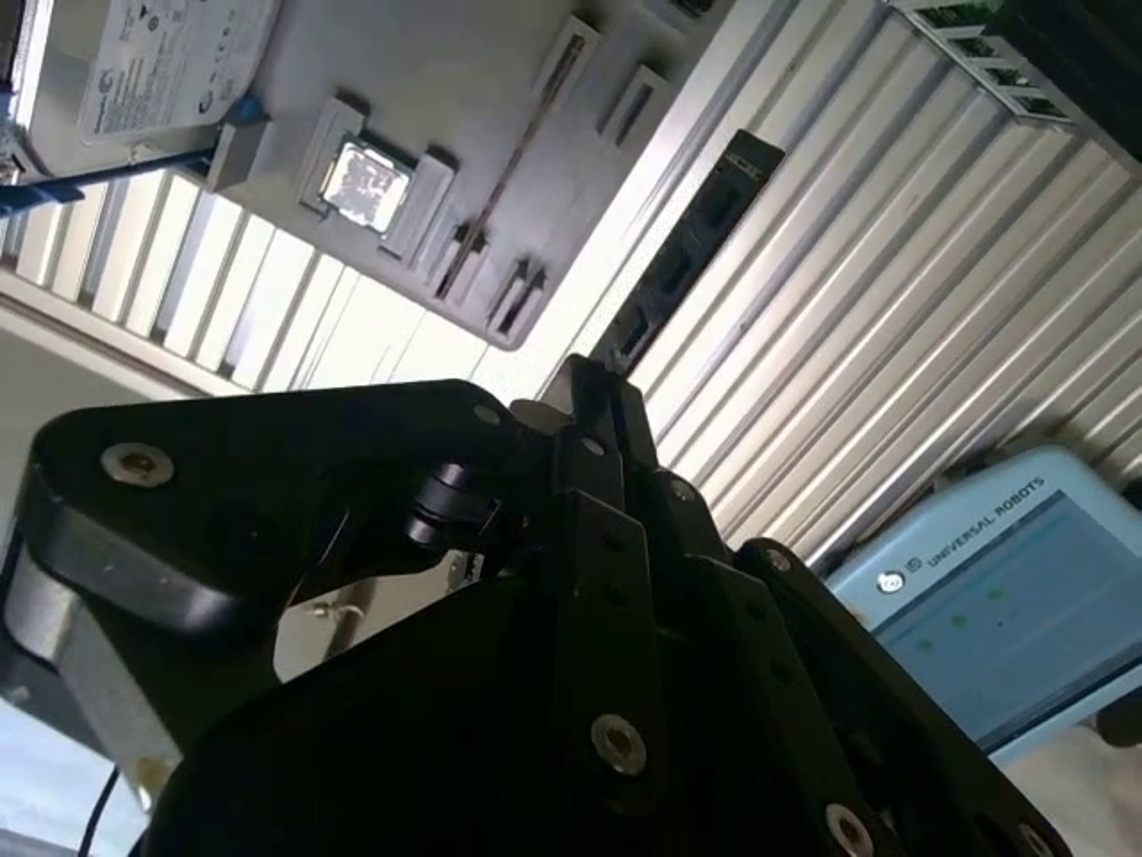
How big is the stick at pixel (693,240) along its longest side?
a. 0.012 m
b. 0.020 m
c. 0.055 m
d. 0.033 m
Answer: c
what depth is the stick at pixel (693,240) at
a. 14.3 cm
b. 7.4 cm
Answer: a
